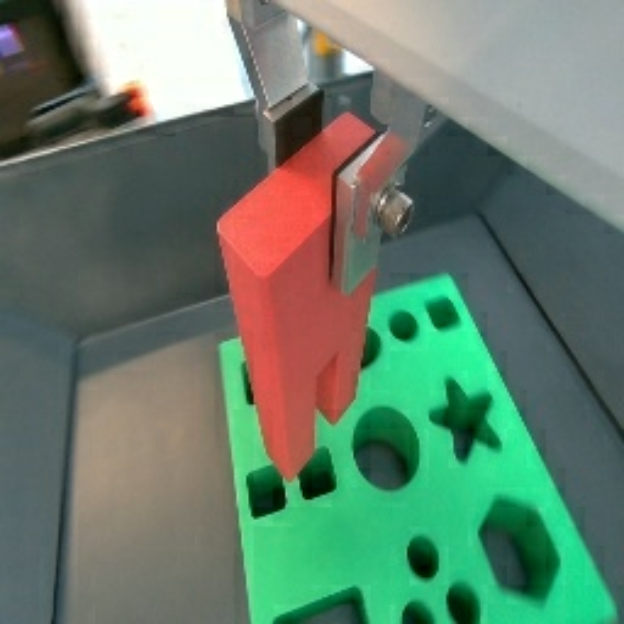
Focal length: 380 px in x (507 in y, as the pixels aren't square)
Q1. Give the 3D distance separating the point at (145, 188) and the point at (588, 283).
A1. 44.2 cm

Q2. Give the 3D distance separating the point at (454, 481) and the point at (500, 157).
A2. 31.2 cm

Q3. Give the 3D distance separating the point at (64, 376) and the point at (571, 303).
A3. 51.9 cm

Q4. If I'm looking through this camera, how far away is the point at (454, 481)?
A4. 28.2 cm

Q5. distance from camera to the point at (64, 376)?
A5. 38.0 cm

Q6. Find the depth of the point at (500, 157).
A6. 45.0 cm

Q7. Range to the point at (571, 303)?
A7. 38.7 cm

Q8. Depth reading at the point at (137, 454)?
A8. 35.1 cm

